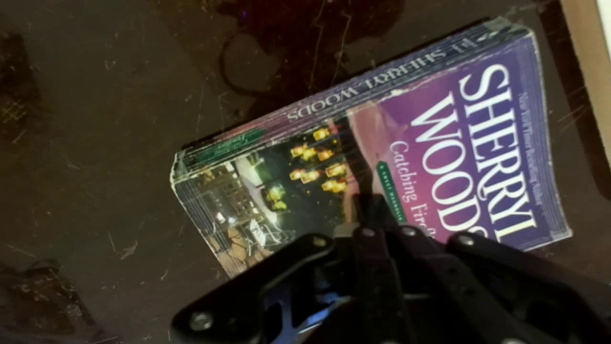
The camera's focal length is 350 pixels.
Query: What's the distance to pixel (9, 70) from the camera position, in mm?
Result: 164 mm from the camera.
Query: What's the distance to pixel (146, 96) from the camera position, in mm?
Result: 171 mm from the camera.
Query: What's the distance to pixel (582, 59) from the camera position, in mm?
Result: 171 mm from the camera.
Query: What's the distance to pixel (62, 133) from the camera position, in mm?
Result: 177 mm from the camera.
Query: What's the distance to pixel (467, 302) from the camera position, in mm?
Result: 84 mm from the camera.
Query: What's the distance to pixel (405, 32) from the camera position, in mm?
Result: 164 mm from the camera.
